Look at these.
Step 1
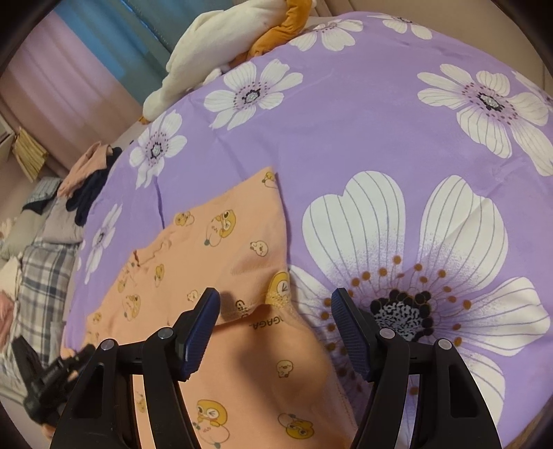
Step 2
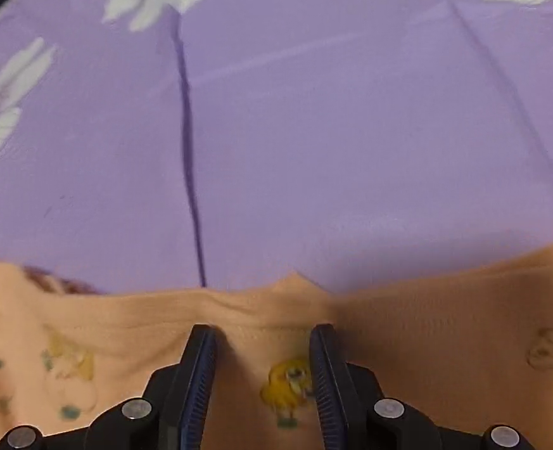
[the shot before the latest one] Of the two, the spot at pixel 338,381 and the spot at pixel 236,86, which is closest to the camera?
the spot at pixel 338,381
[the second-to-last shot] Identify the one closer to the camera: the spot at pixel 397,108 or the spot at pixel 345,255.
the spot at pixel 345,255
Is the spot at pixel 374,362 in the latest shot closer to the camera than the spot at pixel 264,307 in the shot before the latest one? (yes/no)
yes
